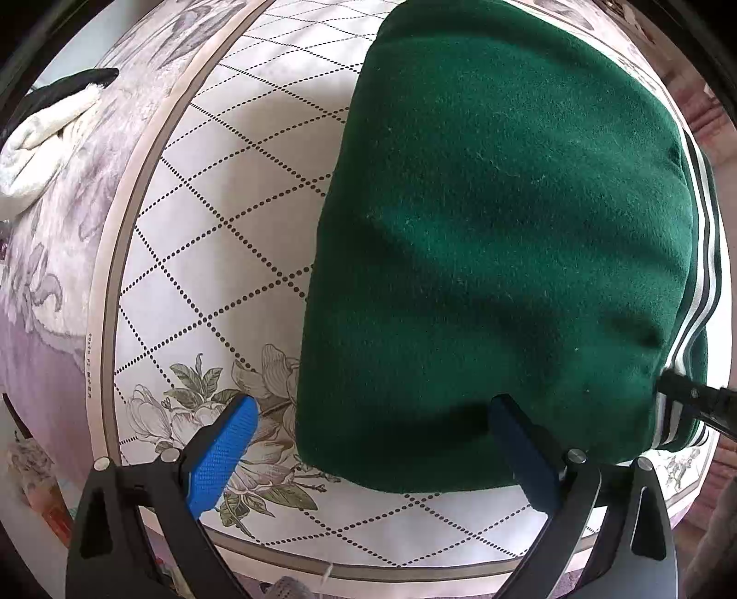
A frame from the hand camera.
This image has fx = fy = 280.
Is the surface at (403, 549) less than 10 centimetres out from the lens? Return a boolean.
False
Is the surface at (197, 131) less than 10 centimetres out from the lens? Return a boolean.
False
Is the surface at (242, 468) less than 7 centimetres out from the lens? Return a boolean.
False
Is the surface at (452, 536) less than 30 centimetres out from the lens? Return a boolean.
True
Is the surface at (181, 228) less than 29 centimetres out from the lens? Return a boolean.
True
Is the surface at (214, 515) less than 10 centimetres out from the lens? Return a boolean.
False
